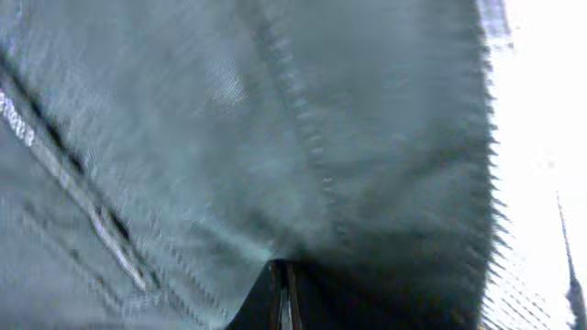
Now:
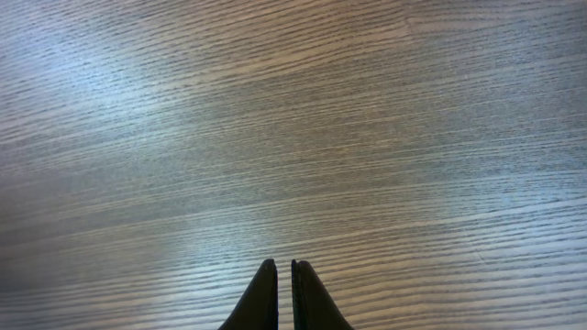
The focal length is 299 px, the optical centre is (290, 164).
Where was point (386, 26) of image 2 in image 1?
out of view
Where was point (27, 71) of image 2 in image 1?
out of view
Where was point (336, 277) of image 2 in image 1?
out of view
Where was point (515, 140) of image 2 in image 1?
out of view
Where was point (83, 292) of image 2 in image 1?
out of view
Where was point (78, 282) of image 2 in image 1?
out of view
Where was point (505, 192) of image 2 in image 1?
out of view
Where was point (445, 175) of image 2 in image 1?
out of view
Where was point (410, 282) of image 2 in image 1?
out of view
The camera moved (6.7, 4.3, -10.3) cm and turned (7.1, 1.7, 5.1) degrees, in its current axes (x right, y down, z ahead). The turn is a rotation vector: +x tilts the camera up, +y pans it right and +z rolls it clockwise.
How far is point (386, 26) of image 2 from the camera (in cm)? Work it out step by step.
Match in image 1: out of view, so can't triangulate
Depth ≈ 17.3 cm
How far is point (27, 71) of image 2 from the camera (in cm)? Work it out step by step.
Match in image 1: out of view, so can't triangulate
Depth ≈ 19.8 cm
